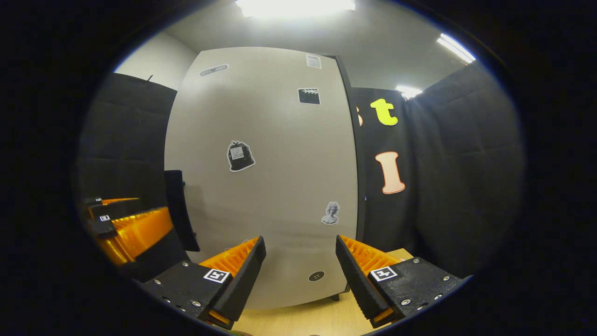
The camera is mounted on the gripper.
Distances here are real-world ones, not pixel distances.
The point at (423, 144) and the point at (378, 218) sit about 598 millimeters from each other.
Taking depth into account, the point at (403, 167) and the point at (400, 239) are 494 millimeters apart.
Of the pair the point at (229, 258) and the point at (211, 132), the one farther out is the point at (211, 132).
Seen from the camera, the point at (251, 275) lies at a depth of 90 millimeters.
